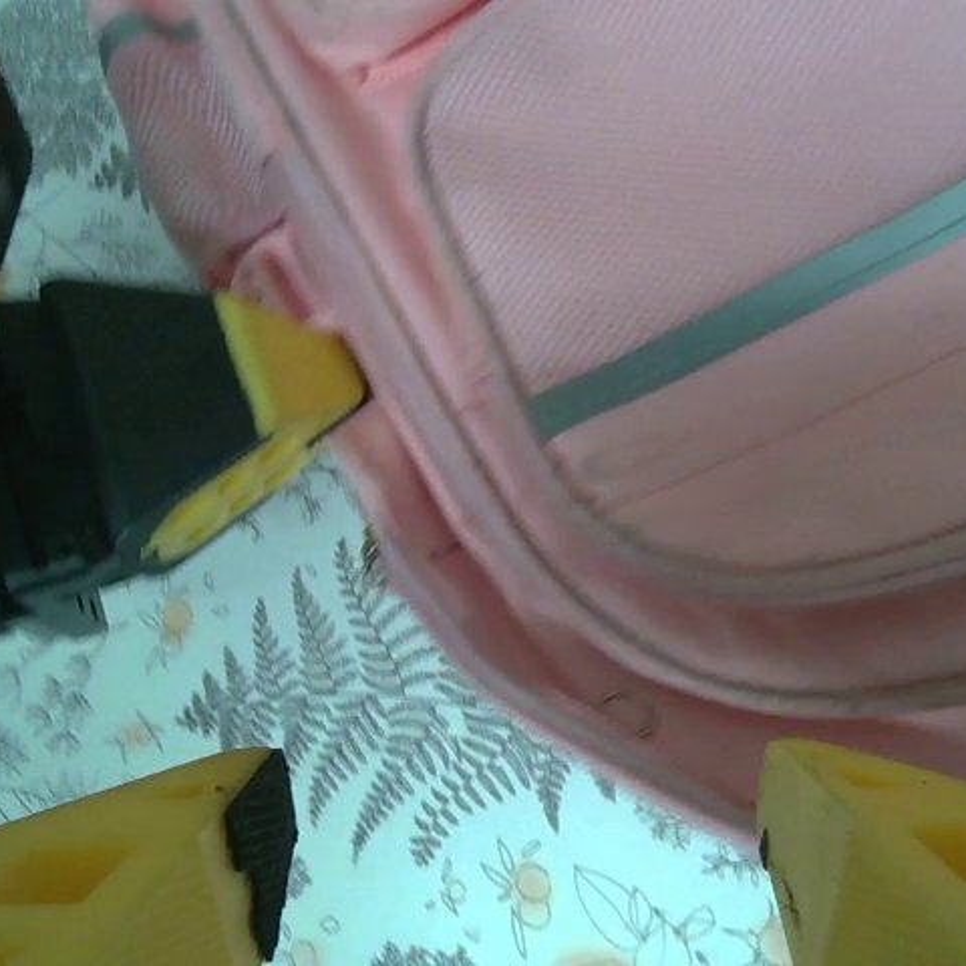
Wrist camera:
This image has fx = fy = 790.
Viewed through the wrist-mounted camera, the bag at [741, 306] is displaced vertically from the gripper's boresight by 36 mm up.
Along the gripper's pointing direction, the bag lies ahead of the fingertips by 93 mm.
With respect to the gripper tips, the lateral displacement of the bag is 47 mm right.
